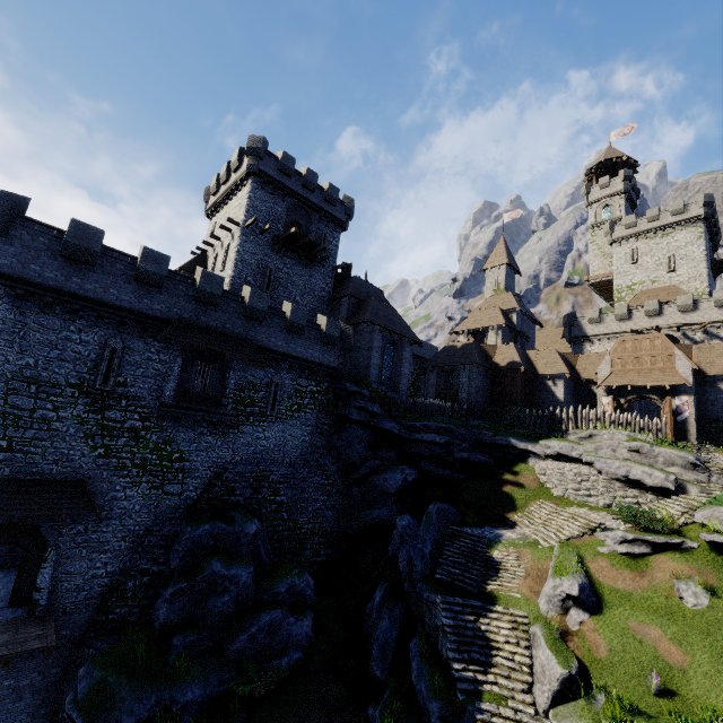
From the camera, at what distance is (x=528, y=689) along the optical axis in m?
13.9

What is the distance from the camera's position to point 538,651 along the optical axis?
14625 mm

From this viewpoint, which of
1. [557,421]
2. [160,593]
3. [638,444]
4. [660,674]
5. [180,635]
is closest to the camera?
[660,674]

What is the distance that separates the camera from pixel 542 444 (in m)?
27.0

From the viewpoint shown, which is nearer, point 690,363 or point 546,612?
point 546,612

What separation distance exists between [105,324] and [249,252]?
46.1ft

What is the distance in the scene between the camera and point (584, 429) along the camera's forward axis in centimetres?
2678

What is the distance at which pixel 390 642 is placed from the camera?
18453 millimetres

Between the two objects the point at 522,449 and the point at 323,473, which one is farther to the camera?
the point at 522,449

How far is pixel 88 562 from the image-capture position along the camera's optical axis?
670 inches

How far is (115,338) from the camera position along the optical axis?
18.3 meters

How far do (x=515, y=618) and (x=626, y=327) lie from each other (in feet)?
136

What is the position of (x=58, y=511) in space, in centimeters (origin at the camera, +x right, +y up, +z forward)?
(-1331, -657, 1587)

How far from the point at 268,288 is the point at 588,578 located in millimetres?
28073

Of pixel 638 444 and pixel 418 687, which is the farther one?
pixel 638 444

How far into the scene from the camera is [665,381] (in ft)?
94.4

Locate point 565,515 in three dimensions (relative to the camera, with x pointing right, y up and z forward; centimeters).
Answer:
(1262, -954, 2238)

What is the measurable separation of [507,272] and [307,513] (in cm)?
4135

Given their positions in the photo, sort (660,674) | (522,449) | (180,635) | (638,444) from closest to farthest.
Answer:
(660,674) < (180,635) < (638,444) < (522,449)

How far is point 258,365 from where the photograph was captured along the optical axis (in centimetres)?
2352

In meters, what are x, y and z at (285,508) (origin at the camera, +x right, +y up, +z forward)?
(-4.90, -9.48, 23.23)

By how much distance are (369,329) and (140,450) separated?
60.3 feet

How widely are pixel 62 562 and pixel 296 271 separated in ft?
81.7
